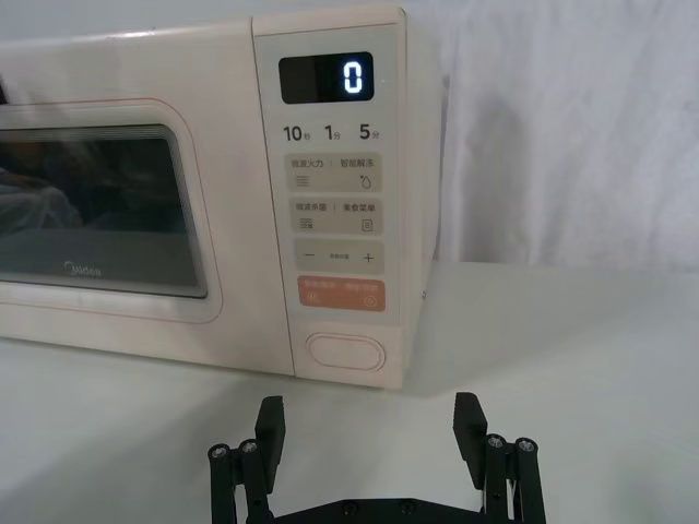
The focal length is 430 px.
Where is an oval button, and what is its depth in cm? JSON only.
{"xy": [346, 352], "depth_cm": 30.4}
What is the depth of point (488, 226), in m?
0.60
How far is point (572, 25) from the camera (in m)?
0.48
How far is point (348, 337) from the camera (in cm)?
29.8
